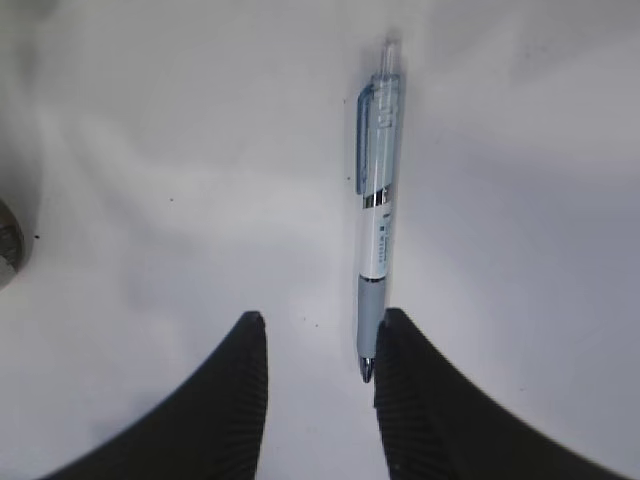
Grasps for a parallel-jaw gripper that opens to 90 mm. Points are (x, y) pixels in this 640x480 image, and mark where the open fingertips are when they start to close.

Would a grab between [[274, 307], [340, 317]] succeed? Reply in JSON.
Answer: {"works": false, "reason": "misses"}

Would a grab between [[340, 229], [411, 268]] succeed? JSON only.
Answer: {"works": true}

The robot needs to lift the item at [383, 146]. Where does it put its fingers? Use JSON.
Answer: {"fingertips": [[338, 235], [413, 241]]}

